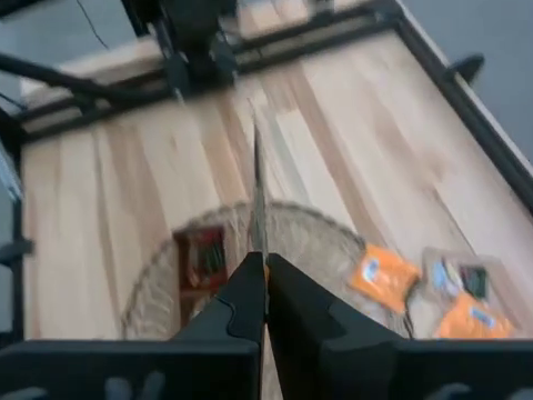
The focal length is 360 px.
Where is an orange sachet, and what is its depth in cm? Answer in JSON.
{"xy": [384, 277], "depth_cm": 47.4}
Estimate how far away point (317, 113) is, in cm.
60.6
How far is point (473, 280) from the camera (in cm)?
46.0
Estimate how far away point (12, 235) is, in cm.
58.4
